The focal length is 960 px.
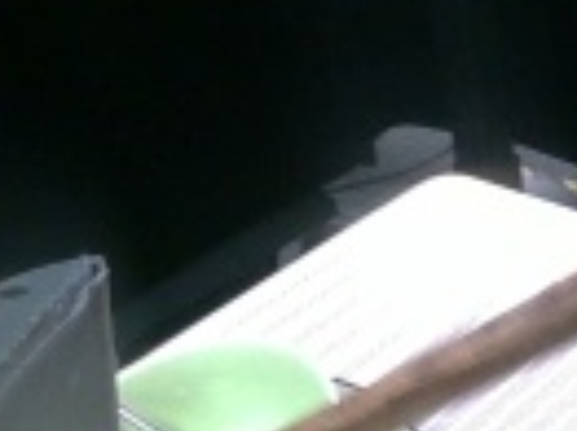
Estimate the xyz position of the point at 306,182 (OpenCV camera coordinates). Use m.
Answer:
(0.038, -0.060, 1.795)

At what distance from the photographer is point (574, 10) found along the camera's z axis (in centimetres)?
145.5

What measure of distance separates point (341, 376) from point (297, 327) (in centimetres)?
5.9

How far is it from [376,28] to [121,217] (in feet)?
2.002

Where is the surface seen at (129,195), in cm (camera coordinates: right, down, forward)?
(-24.4, -3.0, 154.1)

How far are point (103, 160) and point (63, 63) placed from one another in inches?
6.41

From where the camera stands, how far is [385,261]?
594 millimetres

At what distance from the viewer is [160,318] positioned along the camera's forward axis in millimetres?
1633

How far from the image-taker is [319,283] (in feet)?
1.932

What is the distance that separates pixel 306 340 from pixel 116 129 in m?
1.007

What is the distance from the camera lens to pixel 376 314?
0.547 metres

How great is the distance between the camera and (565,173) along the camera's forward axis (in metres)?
1.742

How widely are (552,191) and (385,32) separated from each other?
1.443ft

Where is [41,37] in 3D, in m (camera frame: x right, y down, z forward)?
(-0.335, -0.245, 1.369)

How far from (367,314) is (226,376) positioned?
0.142 meters

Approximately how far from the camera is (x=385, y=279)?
575mm

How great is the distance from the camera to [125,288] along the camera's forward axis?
1583 millimetres

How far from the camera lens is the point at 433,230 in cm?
61.0
